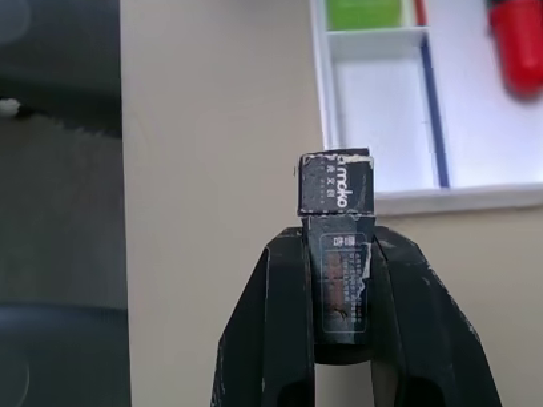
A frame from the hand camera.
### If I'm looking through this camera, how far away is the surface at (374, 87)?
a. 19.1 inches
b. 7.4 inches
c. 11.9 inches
b

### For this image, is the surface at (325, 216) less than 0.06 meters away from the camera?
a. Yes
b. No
b

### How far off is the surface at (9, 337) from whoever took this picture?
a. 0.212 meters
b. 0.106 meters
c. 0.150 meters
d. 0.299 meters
d

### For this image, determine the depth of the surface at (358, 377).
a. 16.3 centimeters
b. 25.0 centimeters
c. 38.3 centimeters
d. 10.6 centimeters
a

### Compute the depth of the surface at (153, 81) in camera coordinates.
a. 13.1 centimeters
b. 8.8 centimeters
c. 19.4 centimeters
c

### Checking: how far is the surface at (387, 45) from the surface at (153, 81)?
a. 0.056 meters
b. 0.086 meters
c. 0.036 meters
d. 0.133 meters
b

